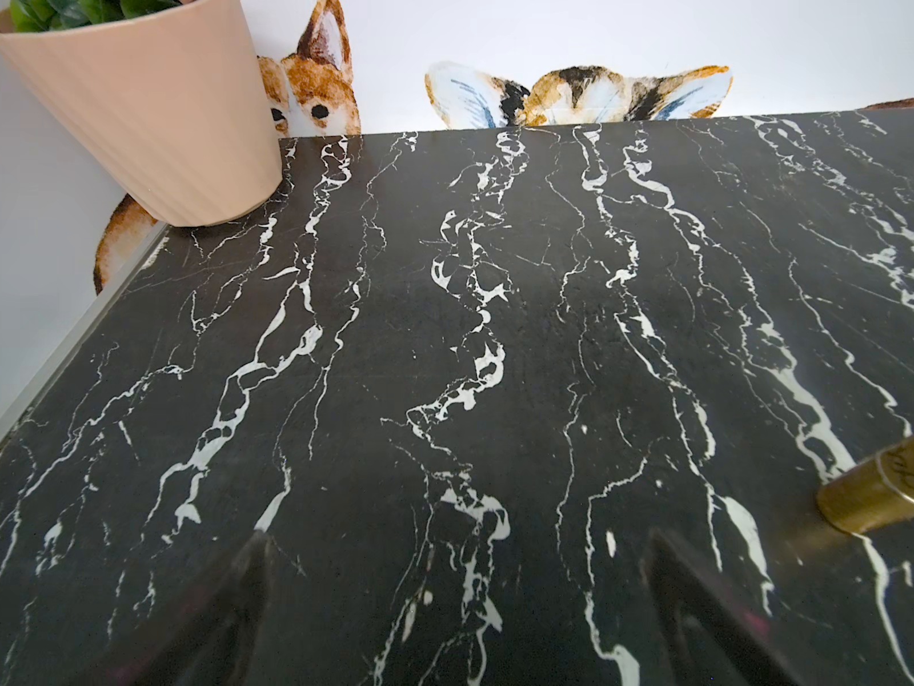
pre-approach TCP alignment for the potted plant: Left 17.6 cm, then up 11.4 cm.
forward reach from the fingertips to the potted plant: 18.6 cm.
